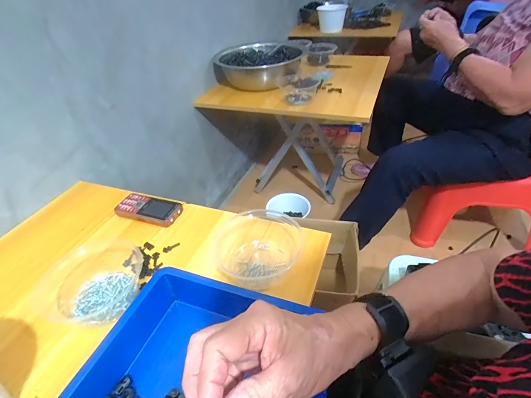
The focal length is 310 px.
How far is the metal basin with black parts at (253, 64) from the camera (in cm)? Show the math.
Edges: (212, 62), (300, 62)
Physical size: about 33.0 cm
Size in pixels = 300 - 212 = 88 px
Depth = focal length * physical size / size in pixels = 310 * 33.0 / 88 = 116.2 cm
